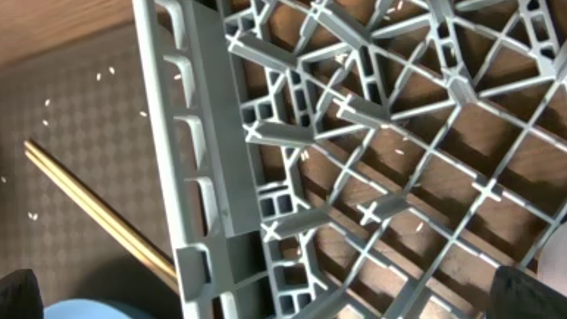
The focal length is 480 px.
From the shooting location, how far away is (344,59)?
0.317 m

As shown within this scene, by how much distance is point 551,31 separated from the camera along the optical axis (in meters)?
0.264

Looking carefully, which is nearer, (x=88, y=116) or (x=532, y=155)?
(x=532, y=155)

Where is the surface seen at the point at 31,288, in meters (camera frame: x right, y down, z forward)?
(-0.047, 0.024, 0.088)

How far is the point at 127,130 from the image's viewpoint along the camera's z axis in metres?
0.407

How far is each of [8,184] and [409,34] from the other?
408 mm

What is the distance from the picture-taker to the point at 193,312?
0.262 m

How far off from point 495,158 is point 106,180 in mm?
310

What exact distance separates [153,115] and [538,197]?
0.742ft

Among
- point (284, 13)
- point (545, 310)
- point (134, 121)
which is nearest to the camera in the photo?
point (545, 310)

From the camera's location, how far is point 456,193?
0.296m

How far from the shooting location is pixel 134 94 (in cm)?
40.4

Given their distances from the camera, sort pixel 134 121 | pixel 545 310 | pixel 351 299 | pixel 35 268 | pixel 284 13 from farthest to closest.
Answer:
1. pixel 35 268
2. pixel 134 121
3. pixel 284 13
4. pixel 351 299
5. pixel 545 310

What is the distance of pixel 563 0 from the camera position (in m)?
0.264

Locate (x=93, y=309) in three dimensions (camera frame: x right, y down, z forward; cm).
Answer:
(-15.5, 12.2, 39.0)

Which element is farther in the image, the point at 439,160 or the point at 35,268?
the point at 35,268

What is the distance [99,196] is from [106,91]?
0.093 metres

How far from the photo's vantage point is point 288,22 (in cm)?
34.1

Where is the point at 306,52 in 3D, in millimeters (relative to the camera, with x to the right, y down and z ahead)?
(16, -75, 331)

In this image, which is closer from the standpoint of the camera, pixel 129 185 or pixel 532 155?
pixel 532 155

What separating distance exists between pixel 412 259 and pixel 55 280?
12.79 inches

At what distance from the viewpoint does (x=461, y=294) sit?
296mm

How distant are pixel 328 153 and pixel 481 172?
0.094 meters
